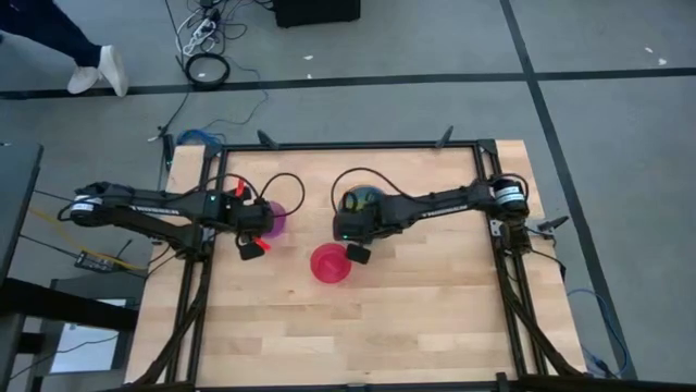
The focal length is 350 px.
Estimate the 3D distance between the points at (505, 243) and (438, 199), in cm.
33.2
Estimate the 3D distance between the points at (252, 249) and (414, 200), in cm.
42.9
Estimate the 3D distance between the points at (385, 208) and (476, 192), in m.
0.181
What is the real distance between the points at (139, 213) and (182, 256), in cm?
17.3
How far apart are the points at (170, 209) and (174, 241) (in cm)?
21.2
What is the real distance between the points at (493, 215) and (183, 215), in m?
0.637
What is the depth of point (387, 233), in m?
0.716
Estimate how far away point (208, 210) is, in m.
0.711
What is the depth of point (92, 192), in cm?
71.3
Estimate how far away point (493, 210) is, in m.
0.686
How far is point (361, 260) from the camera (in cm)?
86.6
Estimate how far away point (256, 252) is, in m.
0.870
